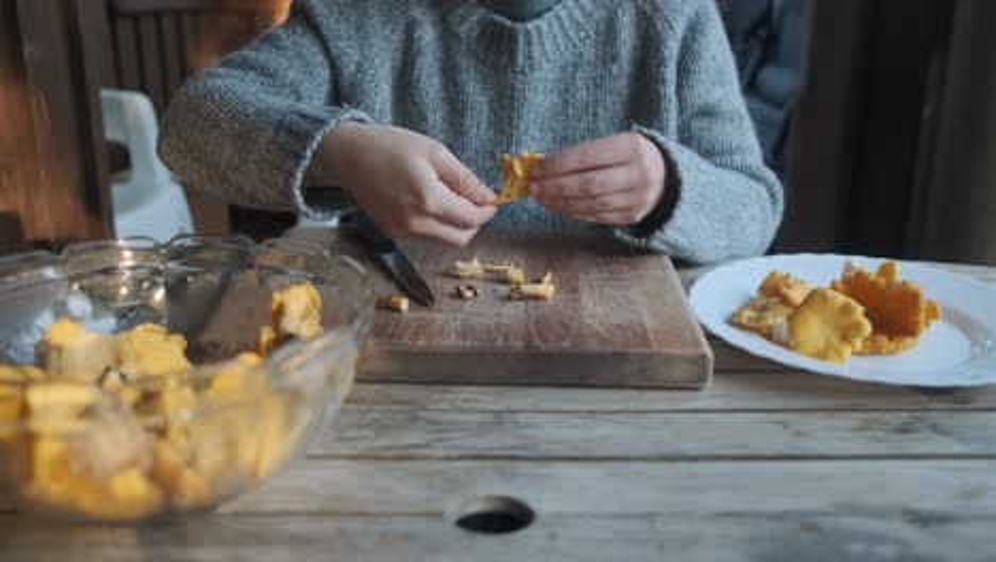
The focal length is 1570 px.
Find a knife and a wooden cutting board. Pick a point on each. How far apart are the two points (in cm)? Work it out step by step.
Knife: at (390, 258), depth ≈ 137.2 cm
Wooden cutting board: at (537, 337), depth ≈ 121.1 cm
Offset in the image plane ≈ 13.9 cm
Depth offset = 137.2 - 121.1 = 16.1 cm
Total distance = sqrt(offset in the image plane^2 + depth offset^2) = sqrt(13.9^2 + 16.1^2) = 21.3 cm
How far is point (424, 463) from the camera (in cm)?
106.9
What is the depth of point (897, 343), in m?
1.22
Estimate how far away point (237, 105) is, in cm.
147.0
